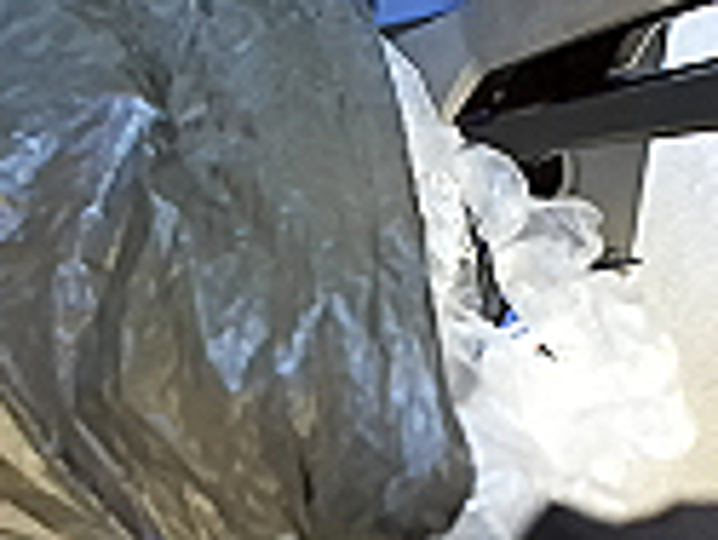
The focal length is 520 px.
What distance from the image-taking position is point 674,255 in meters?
0.983

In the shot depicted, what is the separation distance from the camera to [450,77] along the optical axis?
0.235 m

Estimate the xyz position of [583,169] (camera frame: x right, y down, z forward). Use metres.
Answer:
(0.222, -0.100, 0.504)

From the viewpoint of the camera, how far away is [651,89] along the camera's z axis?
0.222 m

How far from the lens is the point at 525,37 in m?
0.210

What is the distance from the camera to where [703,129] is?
0.646 ft

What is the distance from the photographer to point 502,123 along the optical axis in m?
0.242

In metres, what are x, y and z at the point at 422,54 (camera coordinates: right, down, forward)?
(0.030, -0.102, 0.246)

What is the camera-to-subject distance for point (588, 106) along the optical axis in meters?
0.238

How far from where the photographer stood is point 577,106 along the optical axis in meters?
0.242

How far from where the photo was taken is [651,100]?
0.718ft
